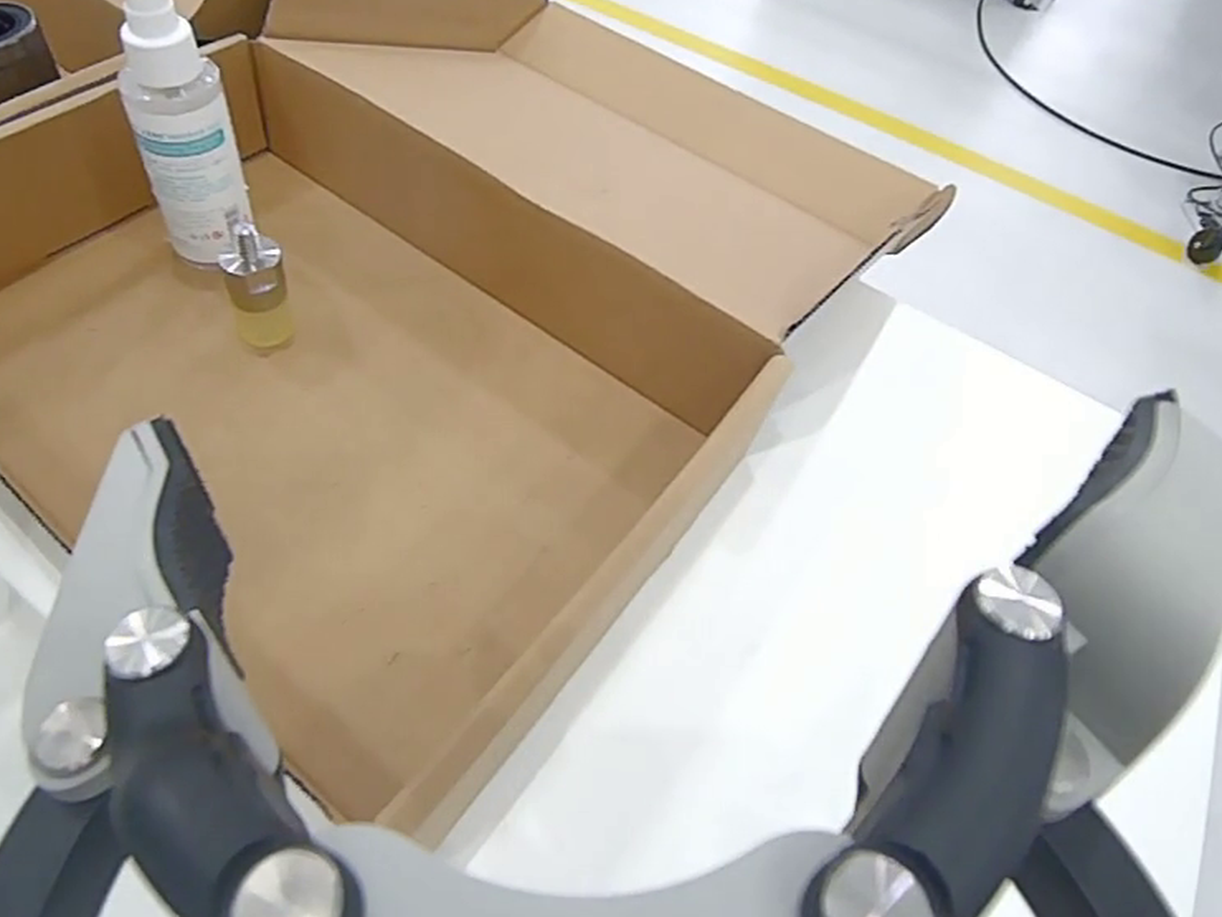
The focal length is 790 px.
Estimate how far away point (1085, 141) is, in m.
2.038
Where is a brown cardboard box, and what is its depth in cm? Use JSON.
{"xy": [554, 253], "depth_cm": 36.4}
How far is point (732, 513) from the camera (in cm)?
34.3
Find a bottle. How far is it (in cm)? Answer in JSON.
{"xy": [172, 95], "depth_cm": 31.9}
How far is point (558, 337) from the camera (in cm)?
38.9
